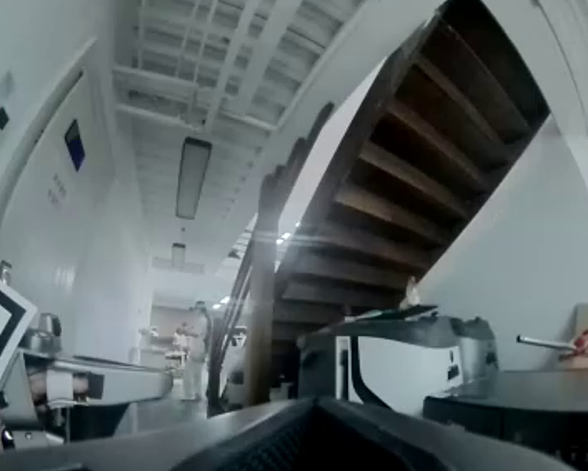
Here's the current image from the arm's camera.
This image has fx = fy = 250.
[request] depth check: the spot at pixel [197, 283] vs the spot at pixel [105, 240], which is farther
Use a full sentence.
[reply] From the camera's viewpoint, the farther of the spot at pixel [197, 283] and the spot at pixel [105, 240] is the spot at pixel [197, 283].
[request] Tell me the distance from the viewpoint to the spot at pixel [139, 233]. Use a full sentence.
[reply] Judging by eye, the spot at pixel [139, 233] is 3.21 m from the camera.
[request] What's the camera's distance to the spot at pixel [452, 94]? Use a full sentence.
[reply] The photo places the spot at pixel [452, 94] at a depth of 1.22 m.
